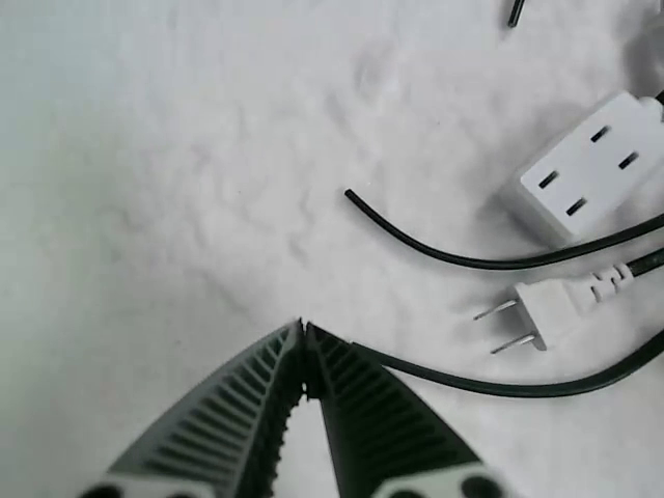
the two-prong plug at (529, 316) further from lens than pixel (404, 259)
Answer in JSON. Answer: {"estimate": false}
how far is the outlet socket at (586, 171) from pixel (236, 40) in real life
Report lengths in inches. Answer in JSON. Answer: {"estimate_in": 4.8}
Is the outlet socket at (586, 171) farther from the camera than pixel (57, 105), or is it the other way around? Answer in JSON. Answer: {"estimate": "pixel (57, 105)"}
Distance of pixel (234, 469) from the lens (inches)? Answer in JSON. Answer: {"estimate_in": 3.1}
